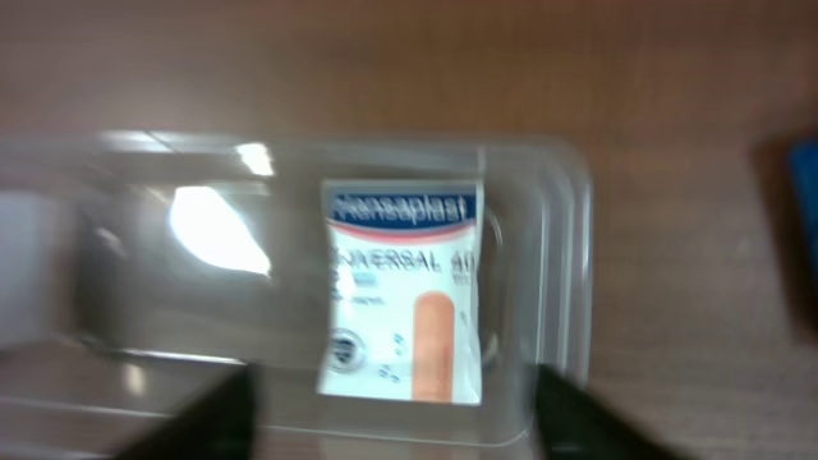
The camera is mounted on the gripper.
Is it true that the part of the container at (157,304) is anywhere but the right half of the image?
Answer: yes
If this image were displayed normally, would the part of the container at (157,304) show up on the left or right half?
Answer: left
